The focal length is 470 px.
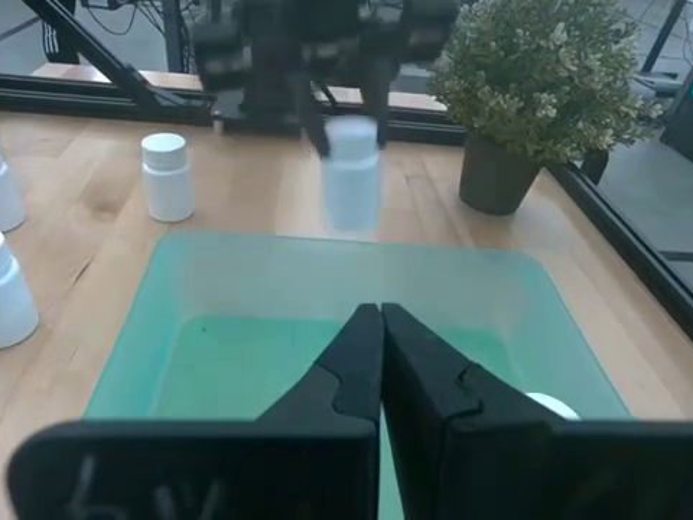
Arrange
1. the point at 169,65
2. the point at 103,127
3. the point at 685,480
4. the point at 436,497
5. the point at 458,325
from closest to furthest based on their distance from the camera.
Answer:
the point at 685,480 → the point at 436,497 → the point at 458,325 → the point at 103,127 → the point at 169,65

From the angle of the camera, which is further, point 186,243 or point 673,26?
point 673,26

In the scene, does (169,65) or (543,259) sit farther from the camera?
(169,65)

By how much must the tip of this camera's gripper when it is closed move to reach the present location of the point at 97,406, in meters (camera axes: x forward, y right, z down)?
(0.092, -0.116, 0.045)

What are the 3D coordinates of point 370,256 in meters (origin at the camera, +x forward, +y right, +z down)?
(0.319, 0.016, -0.002)

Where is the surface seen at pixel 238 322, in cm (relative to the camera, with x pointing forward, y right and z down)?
(33.3, -7.7, 4.5)

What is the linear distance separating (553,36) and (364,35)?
0.495 feet

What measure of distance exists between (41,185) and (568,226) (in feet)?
1.74

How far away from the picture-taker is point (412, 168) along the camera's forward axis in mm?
563

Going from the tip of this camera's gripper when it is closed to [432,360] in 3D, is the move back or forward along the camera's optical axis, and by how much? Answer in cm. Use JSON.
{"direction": "back", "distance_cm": 3.1}

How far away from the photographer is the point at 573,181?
553 millimetres

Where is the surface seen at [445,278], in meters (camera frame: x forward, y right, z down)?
(0.331, 0.069, 0.013)

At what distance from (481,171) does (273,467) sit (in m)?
0.47

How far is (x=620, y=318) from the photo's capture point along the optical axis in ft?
1.28

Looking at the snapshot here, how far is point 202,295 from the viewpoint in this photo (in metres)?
0.33

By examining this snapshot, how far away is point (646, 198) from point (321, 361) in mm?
3027

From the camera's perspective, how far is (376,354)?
0.267 feet

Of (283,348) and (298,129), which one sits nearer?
(283,348)

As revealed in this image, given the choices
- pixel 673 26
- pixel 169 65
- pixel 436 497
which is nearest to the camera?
pixel 436 497

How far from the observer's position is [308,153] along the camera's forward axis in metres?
0.56

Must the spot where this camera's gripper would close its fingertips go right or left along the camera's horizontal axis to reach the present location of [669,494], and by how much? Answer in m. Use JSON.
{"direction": "right", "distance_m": 0.017}

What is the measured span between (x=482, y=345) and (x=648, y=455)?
1.059ft

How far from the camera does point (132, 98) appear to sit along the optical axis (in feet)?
1.84

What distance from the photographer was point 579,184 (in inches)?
21.45

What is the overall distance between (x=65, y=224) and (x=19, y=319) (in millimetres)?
133

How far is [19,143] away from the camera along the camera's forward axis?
1.637 ft

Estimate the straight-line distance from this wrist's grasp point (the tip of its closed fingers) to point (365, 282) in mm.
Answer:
222
